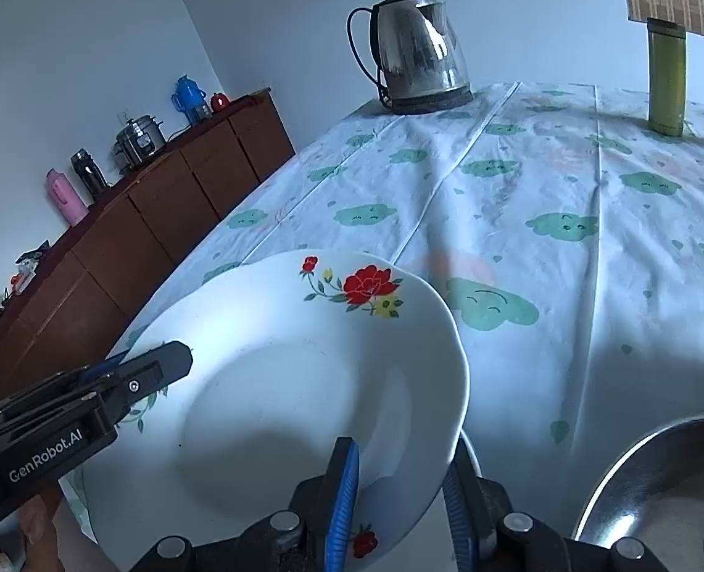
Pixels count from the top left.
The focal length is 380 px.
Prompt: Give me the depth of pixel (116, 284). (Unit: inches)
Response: Close to 66.2 inches.

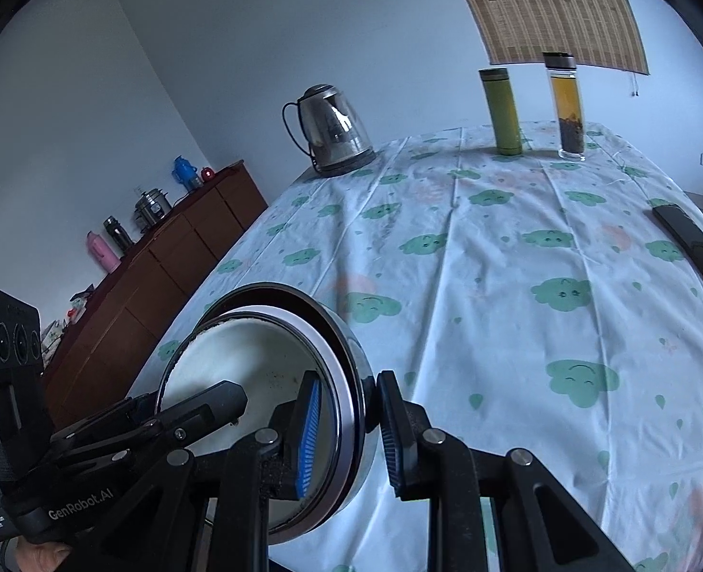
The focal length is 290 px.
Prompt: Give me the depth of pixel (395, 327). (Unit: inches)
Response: Close to 11.5 inches.

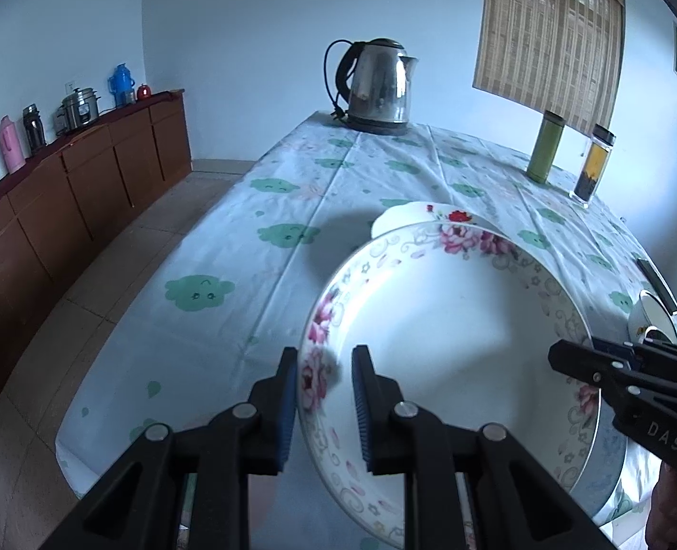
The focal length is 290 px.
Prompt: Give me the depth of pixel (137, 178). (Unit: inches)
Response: Close to 64.2 inches.

